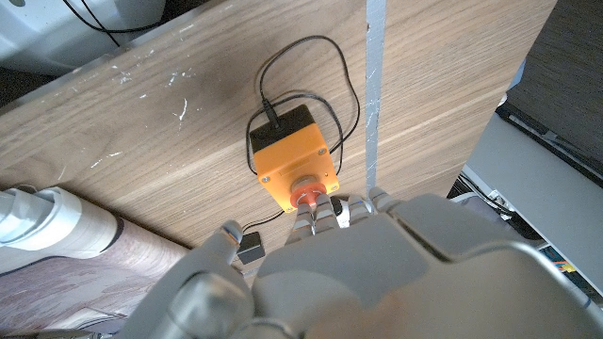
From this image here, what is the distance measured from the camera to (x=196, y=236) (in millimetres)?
338

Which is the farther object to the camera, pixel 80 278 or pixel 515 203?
pixel 515 203

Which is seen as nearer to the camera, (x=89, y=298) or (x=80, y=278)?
(x=80, y=278)

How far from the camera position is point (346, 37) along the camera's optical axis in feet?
0.623

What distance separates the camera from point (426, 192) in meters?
0.464

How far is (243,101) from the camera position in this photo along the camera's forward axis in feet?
0.672

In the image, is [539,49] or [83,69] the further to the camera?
[539,49]

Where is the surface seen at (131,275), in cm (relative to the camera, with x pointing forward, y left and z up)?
(31.8, 25.1, -14.0)

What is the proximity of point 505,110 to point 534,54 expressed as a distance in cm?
39.9

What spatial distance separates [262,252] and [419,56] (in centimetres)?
35.7

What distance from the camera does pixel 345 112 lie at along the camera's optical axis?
0.249 meters

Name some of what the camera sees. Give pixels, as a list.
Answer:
- thin black cable (346,72)
- round red button (308,196)

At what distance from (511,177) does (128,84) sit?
6.087ft

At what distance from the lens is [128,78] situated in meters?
0.166

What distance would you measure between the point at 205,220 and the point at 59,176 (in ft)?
0.522

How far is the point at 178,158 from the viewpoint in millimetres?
229

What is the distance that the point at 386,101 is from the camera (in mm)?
254

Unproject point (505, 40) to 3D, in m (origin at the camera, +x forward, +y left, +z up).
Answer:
(0.242, -0.241, 0.143)
